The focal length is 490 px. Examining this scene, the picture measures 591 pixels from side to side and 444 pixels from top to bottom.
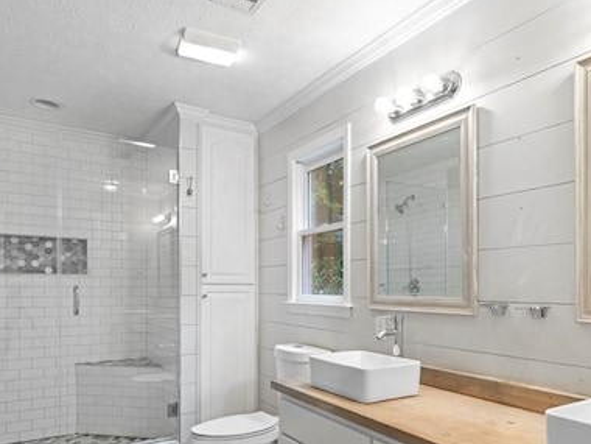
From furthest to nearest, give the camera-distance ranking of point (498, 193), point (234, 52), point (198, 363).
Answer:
point (198, 363) > point (234, 52) > point (498, 193)

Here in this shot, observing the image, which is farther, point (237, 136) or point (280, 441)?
point (237, 136)

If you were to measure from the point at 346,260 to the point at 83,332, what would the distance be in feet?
7.85

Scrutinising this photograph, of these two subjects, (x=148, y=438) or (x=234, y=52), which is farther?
(x=148, y=438)

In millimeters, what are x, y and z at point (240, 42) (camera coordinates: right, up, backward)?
(-266, 894, -2662)

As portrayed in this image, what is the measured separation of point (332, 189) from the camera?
311cm

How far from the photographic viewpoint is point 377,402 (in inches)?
67.8

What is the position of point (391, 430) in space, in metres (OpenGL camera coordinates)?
(0.30, -0.65, -1.43)

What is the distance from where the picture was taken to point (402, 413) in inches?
62.0

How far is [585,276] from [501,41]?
0.98 m

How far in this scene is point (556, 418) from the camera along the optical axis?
1035mm

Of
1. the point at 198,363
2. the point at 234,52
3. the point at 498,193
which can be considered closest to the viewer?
the point at 498,193

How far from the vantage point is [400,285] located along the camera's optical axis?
2323 millimetres

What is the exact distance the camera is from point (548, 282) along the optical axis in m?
1.61

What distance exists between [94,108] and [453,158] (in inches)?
103

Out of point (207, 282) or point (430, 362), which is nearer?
point (430, 362)

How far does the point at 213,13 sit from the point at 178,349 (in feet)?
7.01

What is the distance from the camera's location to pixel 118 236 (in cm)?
414

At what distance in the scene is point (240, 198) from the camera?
12.3ft

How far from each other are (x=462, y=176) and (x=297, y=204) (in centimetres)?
152

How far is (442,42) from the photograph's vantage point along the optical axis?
221cm

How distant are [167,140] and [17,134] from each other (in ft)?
3.66

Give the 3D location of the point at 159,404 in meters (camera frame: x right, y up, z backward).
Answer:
(-0.97, -1.32, -3.51)
